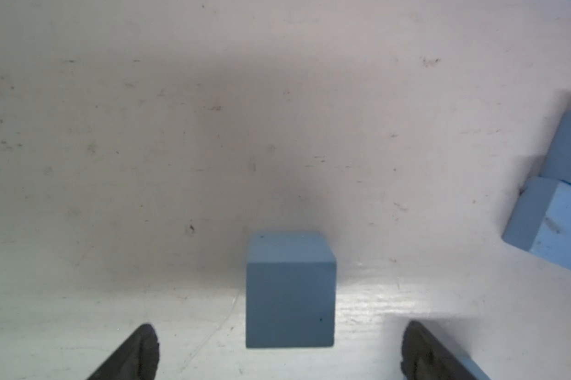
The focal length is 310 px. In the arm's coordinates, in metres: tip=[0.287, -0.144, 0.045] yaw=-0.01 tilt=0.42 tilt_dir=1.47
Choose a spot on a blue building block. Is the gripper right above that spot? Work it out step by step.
Blue building block: pixel (291, 259)
Spot straight below the gripper: (280, 322)
Error right in the picture ~ 0.003 m
Error up in the picture ~ 0.020 m
Picture right, in the arm's axes = (cos(yaw), sin(yaw)) = (cos(-0.01), sin(-0.01)) = (1.000, -0.010)
Picture up, in the arm's axes = (-sin(yaw), cos(yaw)) = (0.010, 1.000)
Move = error right * picture right + error up * picture up = 0.003 * (1.000, -0.010) + 0.020 * (0.010, 1.000) = (0.003, 0.020) m
Target = tip + move = (0.287, -0.144) + (0.003, 0.020) = (0.290, -0.124) m
Distance to move = sqrt(0.003**2 + 0.020**2) = 0.02022 m
Lined up (within 0.02 m)? 0.02022 >= 0.02, so no
